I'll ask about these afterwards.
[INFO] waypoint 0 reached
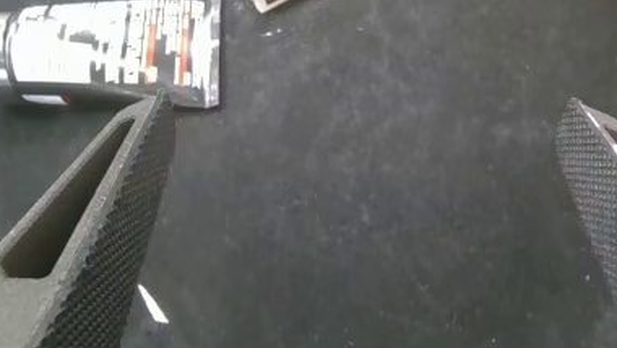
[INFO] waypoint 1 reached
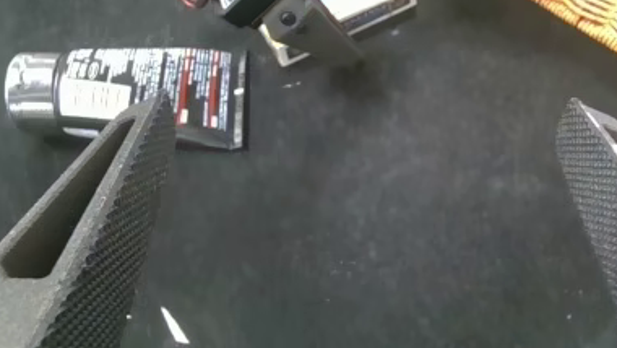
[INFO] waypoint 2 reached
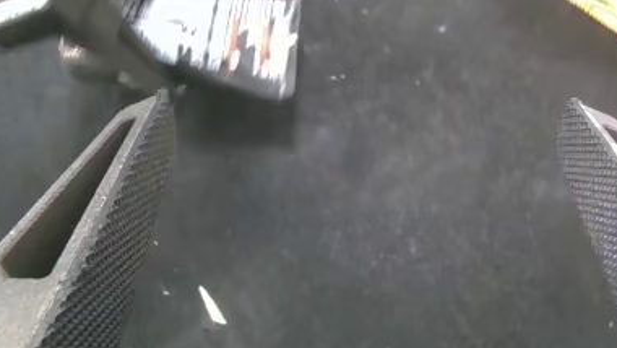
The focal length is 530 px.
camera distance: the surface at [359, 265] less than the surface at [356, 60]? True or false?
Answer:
True
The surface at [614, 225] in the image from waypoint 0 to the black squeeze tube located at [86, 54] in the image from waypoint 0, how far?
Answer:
That's roughly 24.4 centimetres.
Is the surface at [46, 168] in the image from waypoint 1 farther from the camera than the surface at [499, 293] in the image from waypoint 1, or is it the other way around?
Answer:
The surface at [46, 168] in the image from waypoint 1, it's more distant.
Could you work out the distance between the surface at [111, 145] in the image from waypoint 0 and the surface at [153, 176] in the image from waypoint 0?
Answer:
It's about 1.1 centimetres.
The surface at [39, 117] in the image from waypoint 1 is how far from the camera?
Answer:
29.1 centimetres.
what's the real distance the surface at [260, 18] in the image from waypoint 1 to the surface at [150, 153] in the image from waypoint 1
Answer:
Roughly 16.4 centimetres in a straight line.
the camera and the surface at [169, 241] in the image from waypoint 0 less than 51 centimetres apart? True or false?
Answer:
True
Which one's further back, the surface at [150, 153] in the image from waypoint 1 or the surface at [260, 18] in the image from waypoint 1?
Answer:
The surface at [260, 18] in the image from waypoint 1, by depth.
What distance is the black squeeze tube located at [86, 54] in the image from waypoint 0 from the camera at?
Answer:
The black squeeze tube located at [86, 54] in the image from waypoint 0 sits about 26.2 centimetres away.
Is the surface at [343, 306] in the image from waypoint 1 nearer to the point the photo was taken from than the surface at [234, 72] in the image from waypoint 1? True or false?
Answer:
True
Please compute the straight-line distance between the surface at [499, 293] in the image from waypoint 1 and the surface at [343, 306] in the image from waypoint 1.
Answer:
They're about 7.1 centimetres apart.
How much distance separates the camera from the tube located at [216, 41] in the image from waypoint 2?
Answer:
Somewhere near 28.7 centimetres.
